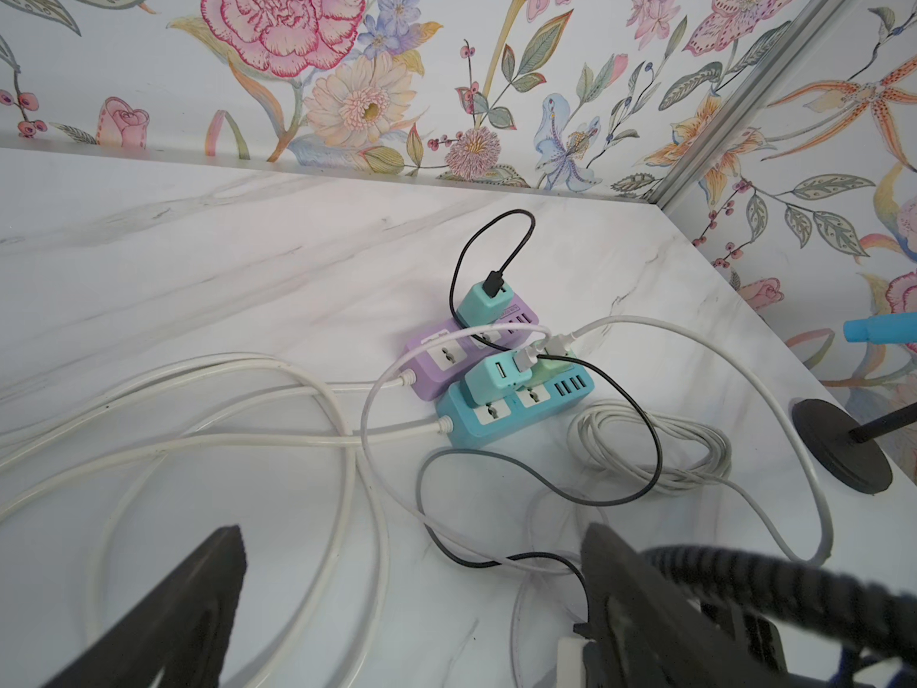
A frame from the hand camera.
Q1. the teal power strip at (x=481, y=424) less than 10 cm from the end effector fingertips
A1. nope

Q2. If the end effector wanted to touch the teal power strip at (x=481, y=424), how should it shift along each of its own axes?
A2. 5.4 cm right, 12.4 cm down, 19.1 cm forward

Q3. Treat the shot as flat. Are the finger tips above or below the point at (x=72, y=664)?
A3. above

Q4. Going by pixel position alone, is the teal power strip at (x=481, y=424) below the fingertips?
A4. nope

